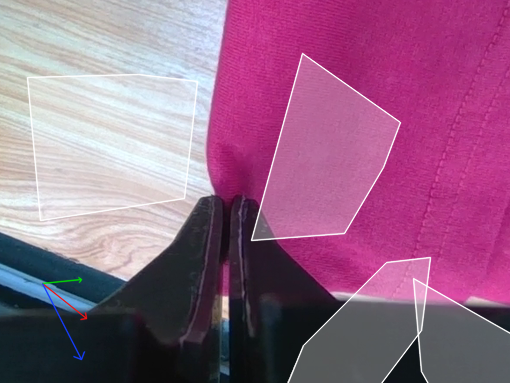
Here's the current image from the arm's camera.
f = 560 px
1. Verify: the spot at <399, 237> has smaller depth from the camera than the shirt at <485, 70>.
no
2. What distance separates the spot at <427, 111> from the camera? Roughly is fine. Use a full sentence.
The spot at <427, 111> has a depth from the camera of 151 millimeters.
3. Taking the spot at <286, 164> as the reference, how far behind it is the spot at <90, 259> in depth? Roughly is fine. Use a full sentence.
From the viewpoint, the spot at <90, 259> is farther than the spot at <286, 164> by approximately 55 millimeters.
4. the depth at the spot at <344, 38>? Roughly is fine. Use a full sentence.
The spot at <344, 38> has a depth from the camera of 146 millimeters.
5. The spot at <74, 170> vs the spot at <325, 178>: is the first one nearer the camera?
no
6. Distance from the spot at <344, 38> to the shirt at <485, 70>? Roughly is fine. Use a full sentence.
The distance from the shirt at <485, 70> to the spot at <344, 38> is 36 millimeters.
